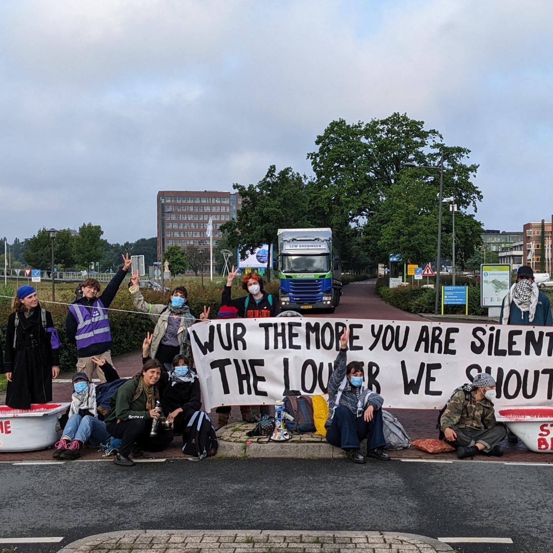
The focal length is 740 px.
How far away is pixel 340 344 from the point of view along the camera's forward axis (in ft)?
29.8

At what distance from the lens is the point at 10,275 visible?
70.2 m

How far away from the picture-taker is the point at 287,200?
4934 centimetres

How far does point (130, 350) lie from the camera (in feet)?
64.7

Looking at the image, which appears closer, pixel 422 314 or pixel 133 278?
pixel 133 278

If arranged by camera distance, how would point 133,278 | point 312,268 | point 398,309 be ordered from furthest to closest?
point 398,309
point 312,268
point 133,278

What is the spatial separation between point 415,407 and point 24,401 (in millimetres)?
4718

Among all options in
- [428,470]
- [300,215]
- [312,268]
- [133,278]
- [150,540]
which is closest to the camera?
[150,540]

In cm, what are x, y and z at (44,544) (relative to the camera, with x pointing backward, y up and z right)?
(-563, -202, -175)

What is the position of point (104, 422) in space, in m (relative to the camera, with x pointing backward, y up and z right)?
(-8.77, -1.72, -2.01)

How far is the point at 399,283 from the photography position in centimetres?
5658

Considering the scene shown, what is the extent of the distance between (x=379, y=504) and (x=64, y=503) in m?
2.81

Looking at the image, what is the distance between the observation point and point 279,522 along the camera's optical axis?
596 centimetres

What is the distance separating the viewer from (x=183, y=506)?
648 centimetres

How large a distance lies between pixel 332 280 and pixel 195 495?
30.7m

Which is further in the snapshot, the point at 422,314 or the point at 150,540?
the point at 422,314

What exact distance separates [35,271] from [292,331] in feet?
140

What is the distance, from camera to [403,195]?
48.1 metres

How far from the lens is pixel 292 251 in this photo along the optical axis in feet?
118

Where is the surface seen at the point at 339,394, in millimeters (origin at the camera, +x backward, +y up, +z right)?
(-8460, -1358, 719)

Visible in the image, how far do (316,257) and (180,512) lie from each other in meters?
29.7

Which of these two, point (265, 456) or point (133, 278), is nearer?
point (265, 456)

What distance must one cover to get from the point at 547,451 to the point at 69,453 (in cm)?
544
